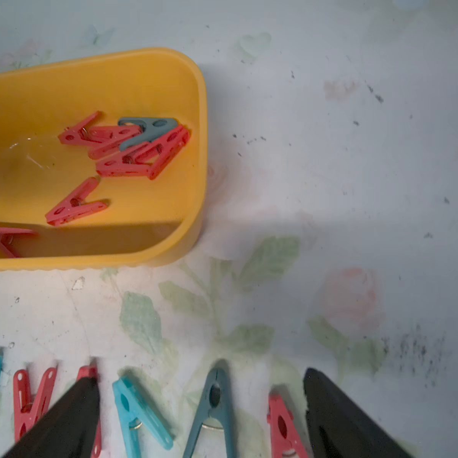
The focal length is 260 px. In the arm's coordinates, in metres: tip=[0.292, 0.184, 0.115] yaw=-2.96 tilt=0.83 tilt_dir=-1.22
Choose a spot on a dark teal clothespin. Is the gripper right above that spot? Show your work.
Dark teal clothespin: at (215, 404)
Spot straight below the gripper: (220, 361)
Offset right in the image ~ -0.004 m
Offset up in the image ~ -0.026 m
Image right, in the arm's axes = (cos(yaw), sin(yaw)) = (cos(-2.96), sin(-2.96)) = (-0.984, -0.181)
Image up, in the arm's axes = (-sin(yaw), cos(yaw)) = (0.181, -0.984)
Move = offset right * image right + offset up * image up = -0.004 * (-0.984, -0.181) + (-0.026) * (0.181, -0.984) = (-0.001, 0.026) m
Target = tip + move = (0.292, 0.184) + (-0.001, 0.026) = (0.291, 0.210) m
Length of the move = sqrt((-0.001)**2 + 0.026**2) = 0.026 m
Lined up (within 0.02 m)? 0.026 >= 0.02, so no
